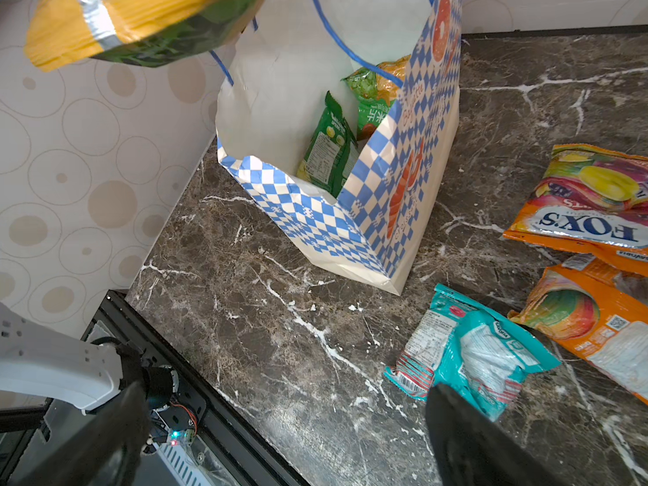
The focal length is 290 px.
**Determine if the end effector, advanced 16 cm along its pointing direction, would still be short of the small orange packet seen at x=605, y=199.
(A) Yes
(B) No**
(A) Yes

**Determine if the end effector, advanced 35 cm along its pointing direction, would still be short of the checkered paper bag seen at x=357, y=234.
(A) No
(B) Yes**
(A) No

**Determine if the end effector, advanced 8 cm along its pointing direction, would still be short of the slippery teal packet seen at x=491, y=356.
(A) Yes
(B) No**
(A) Yes

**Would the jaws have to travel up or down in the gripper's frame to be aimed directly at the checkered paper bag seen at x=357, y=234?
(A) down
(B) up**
(A) down

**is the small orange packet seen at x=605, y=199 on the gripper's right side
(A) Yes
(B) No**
(A) Yes

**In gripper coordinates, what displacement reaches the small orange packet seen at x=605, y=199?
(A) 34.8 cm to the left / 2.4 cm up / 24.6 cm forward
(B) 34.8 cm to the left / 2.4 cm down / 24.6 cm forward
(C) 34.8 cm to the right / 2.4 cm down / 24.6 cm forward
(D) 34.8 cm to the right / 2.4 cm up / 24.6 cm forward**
(C) 34.8 cm to the right / 2.4 cm down / 24.6 cm forward

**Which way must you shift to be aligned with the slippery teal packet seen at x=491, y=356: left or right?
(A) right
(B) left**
(A) right

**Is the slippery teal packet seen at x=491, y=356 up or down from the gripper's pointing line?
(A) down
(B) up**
(A) down

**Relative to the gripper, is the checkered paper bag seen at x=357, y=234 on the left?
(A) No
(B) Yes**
(A) No

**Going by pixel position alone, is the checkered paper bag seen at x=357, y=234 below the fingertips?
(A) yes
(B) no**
(B) no

